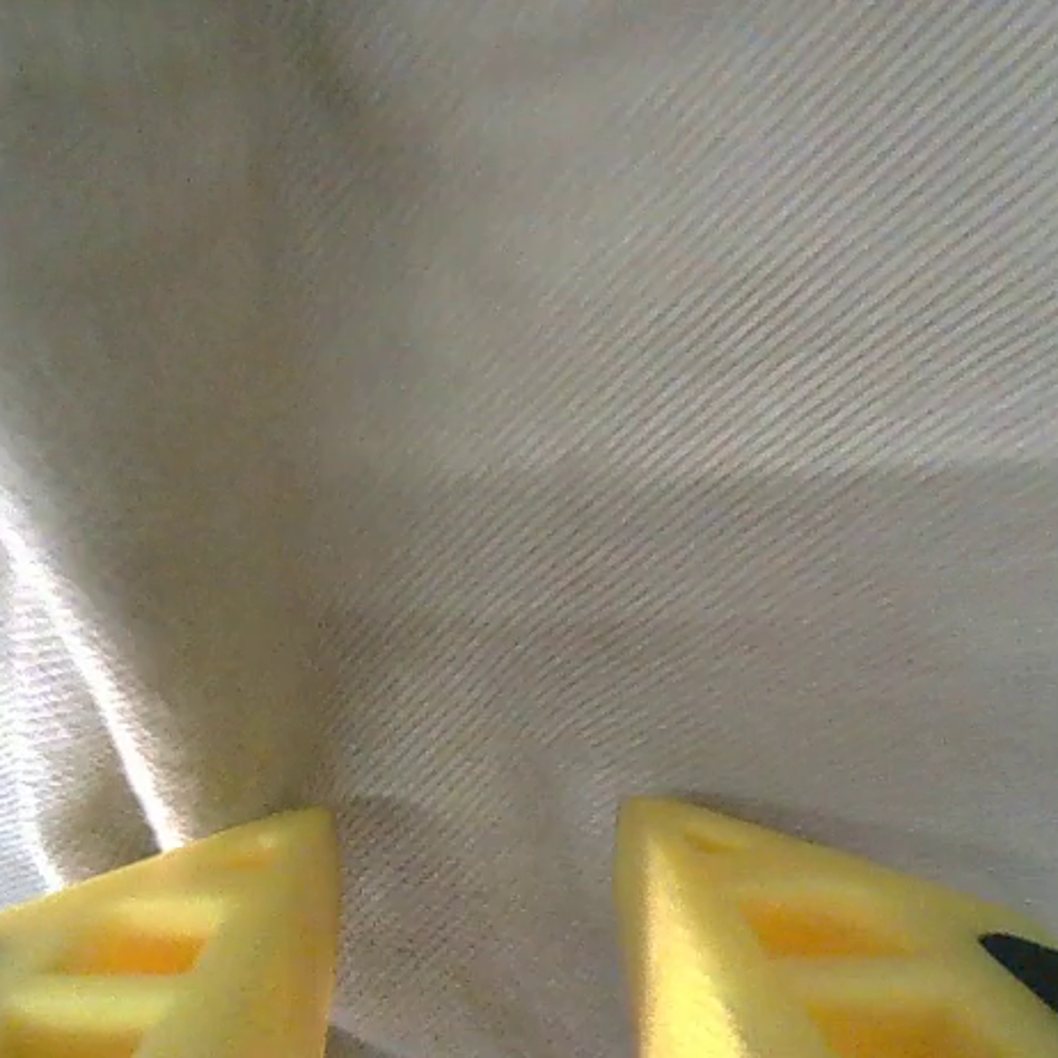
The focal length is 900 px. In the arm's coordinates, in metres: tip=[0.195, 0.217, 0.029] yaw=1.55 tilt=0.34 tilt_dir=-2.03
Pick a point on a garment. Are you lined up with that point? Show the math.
Garment: at (456, 404)
Where the gripper would land: (511, 777)
Gap right in the image ≈ -0.006 m
Gap up in the image ≈ 0.044 m
Image right, in the arm's axes = (cos(yaw), sin(yaw)) = (cos(1.55), sin(1.55)) = (0.021, 1.000)
Image up, in the arm's axes = (-sin(yaw), cos(yaw)) = (-1.000, 0.021)
Move = gap right × image right + gap up × image up = -0.006 × (0.021, 1.000) + 0.044 × (-1.000, 0.021) = (-0.044, -0.005) m
Target = tip + move = (0.195, 0.217) + (-0.044, -0.005) = (0.151, 0.212) m
Length of the move = √((-0.044)² + (-0.005)²) = 0.044 m
Lined up (within 0.02 m)? 0.044 ≥ 0.02, so no
